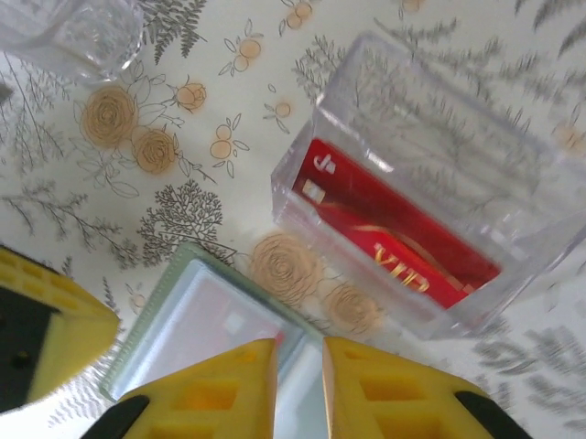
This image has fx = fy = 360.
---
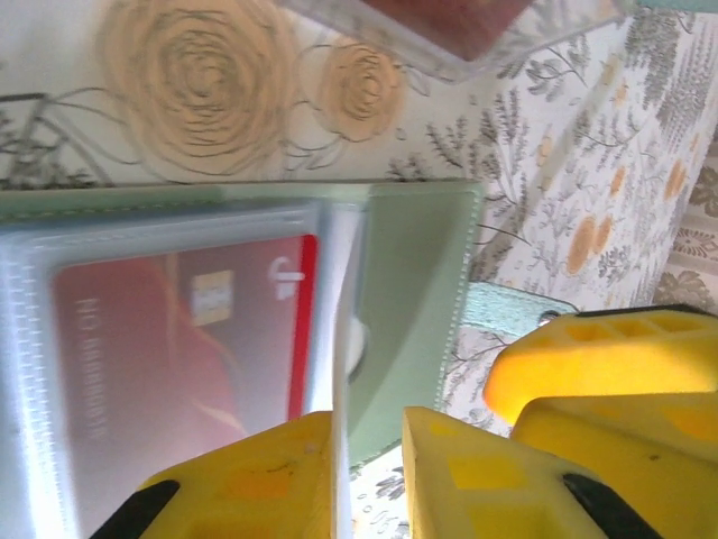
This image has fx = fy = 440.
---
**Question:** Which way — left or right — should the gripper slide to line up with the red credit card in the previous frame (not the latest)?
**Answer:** right

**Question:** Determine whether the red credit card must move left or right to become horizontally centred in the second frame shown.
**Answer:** right

